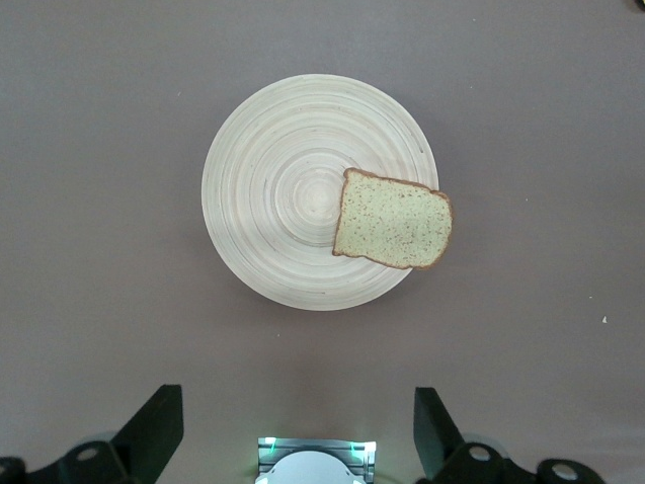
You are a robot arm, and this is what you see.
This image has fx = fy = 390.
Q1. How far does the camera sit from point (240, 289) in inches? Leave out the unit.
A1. 22.5

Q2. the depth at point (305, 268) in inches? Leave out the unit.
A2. 21.2

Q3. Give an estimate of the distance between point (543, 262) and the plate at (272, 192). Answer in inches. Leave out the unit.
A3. 15.3

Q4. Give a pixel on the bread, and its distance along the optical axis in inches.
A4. (394, 219), 19.2 inches

